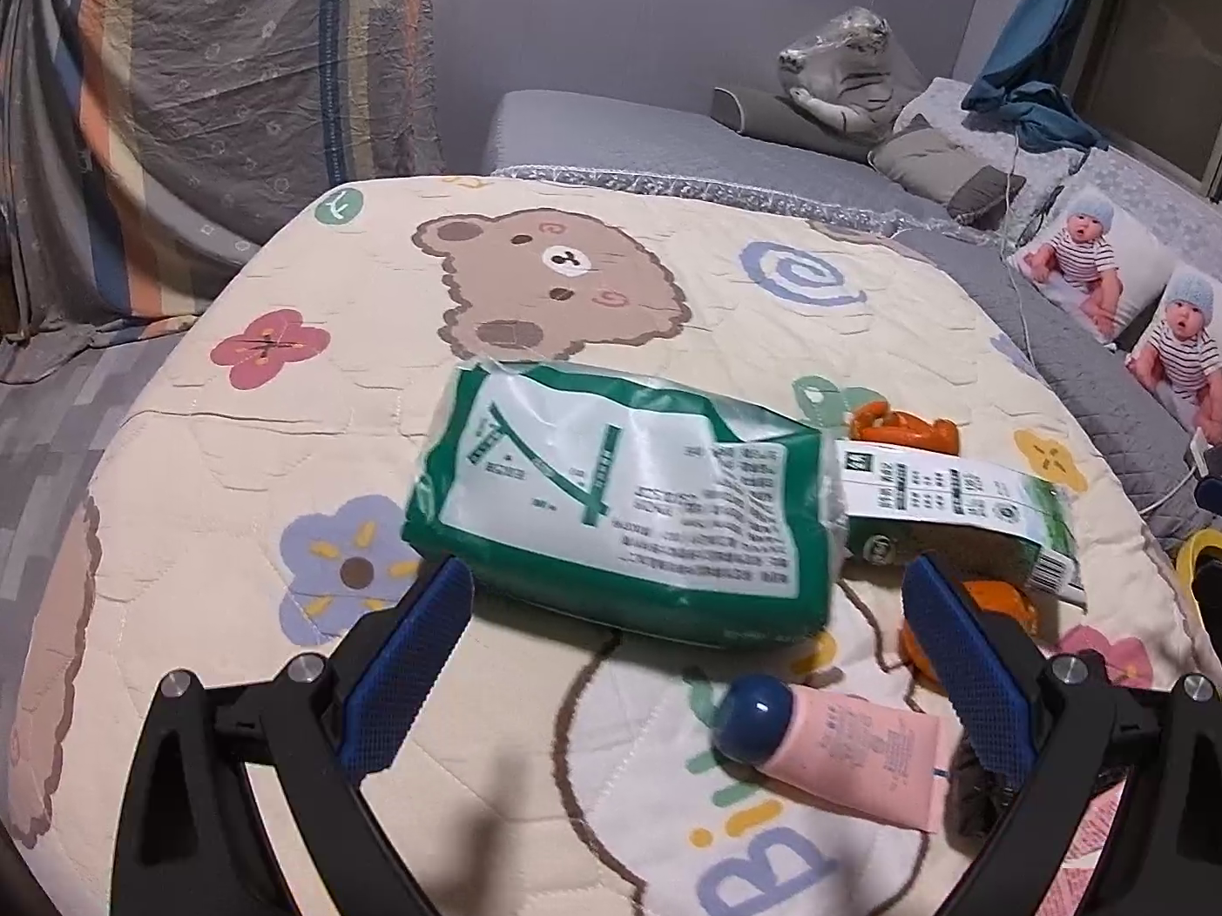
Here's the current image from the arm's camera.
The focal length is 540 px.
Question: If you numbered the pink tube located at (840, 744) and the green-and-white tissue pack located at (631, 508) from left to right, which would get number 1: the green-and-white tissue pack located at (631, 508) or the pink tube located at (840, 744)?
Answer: the green-and-white tissue pack

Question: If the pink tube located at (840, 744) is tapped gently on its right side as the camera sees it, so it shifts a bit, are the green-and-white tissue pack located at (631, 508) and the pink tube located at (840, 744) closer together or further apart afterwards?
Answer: closer together

